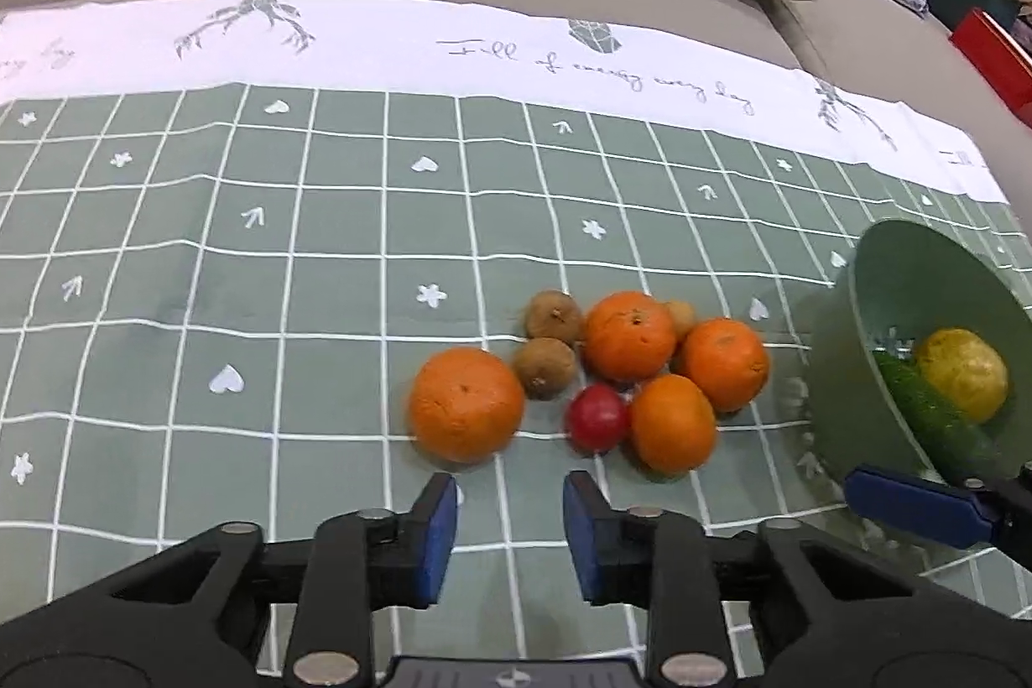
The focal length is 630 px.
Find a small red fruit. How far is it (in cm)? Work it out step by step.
Position in the image: (596, 418)
Opposite edges: (571, 445), (621, 395)
Size in pixels = √((621 − 571)² + (445 − 395)²) = 71 px
True size ≈ 3.0 cm
Depth = focal length × true size / size in pixels = 630 × 3.0 / 71 = 26.6 cm
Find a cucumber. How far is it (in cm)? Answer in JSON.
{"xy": [934, 412], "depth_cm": 23.6}
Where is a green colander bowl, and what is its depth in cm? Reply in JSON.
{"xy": [1030, 332], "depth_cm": 29.4}
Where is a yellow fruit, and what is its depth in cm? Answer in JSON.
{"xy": [961, 370], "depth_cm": 29.4}
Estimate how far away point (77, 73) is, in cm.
34.3
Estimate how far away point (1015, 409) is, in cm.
30.0
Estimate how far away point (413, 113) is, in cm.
38.0
